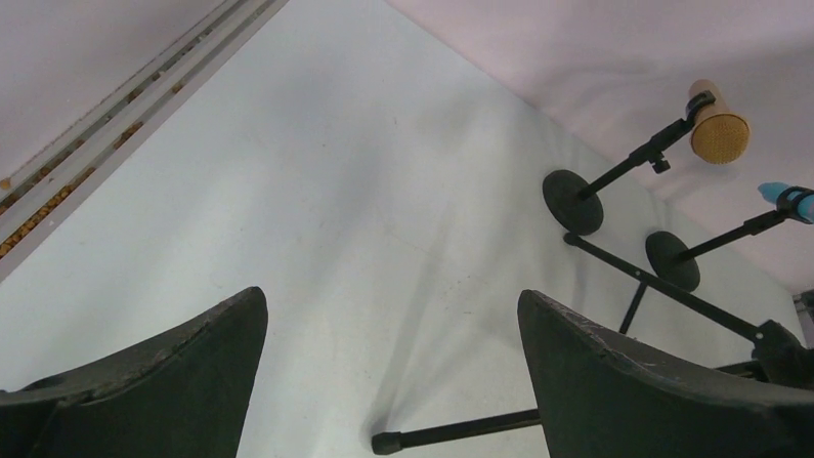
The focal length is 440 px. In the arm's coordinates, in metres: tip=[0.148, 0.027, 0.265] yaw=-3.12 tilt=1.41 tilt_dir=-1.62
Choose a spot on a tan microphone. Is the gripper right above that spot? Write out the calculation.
Tan microphone: pixel (722, 130)
Going straight down, the gripper lands at: (252, 413)
Error right in the image: about 0.365 m
Error up in the image: about 0.250 m
Image right, in the arm's axes = (cos(yaw), sin(yaw)) = (cos(-3.12), sin(-3.12)) = (-1.000, -0.022)
Image up, in the arm's axes = (-sin(yaw), cos(yaw)) = (0.022, -1.000)
Move = error right * image right + error up * image up = 0.365 * (-1.000, -0.022) + 0.250 * (0.022, -1.000) = (-0.359, -0.258) m
Goal = tip + move = (0.148, 0.027) + (-0.359, -0.258) = (-0.211, -0.231) m
Length of the move = sqrt((-0.359)^2 + (-0.258)^2) = 0.442 m
Lined up (within 0.02 m)? 0.442 >= 0.02, so no
